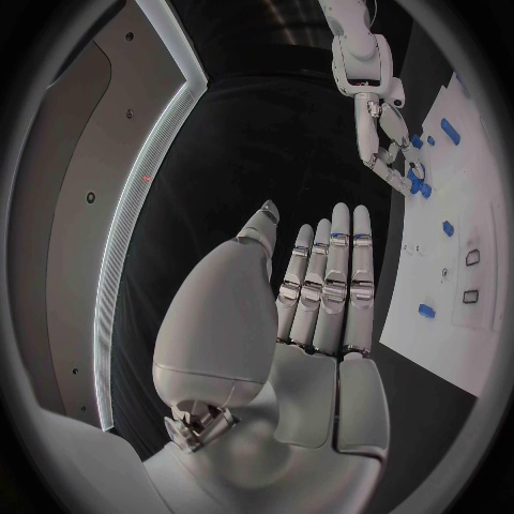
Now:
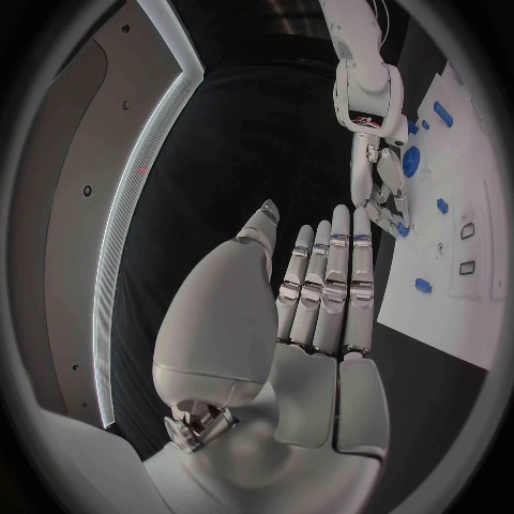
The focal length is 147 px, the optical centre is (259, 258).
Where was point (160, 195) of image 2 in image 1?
[162, 204]
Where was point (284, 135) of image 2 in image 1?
[286, 146]
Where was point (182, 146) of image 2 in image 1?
[185, 155]
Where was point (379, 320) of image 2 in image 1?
[381, 341]
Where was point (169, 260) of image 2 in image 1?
[171, 270]
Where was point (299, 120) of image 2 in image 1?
[301, 130]
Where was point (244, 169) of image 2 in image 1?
[246, 180]
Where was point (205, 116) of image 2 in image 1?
[208, 125]
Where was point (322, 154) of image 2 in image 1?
[325, 165]
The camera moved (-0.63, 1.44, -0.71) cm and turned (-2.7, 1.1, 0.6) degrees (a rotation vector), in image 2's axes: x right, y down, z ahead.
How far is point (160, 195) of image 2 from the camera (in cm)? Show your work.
Match in image 1: (162, 204)
Lens distortion: too large to triangulate
Depth by eye ≈ 81.7 cm
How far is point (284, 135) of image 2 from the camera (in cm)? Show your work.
Match in image 1: (286, 146)
Lens distortion: too large to triangulate
Depth by eye ≈ 64.8 cm
